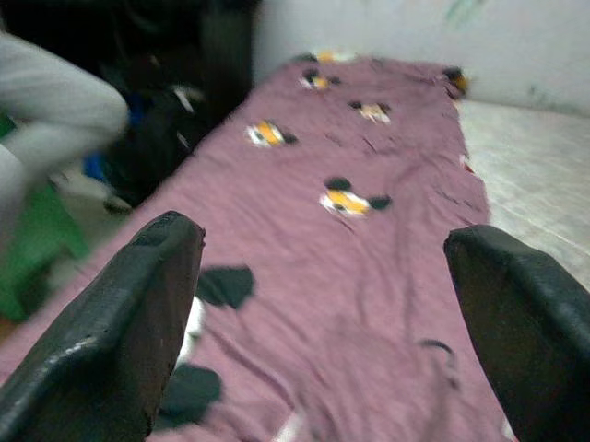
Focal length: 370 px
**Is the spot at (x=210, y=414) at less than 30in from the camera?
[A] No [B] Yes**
B

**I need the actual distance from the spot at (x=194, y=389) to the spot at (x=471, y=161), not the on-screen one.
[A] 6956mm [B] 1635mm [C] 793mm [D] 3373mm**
C

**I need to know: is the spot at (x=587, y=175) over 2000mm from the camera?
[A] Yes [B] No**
B

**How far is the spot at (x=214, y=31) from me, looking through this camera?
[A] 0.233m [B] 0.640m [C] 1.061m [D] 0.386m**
C

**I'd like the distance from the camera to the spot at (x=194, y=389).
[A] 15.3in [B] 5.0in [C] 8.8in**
A

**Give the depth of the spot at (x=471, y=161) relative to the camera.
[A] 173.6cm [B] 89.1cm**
B

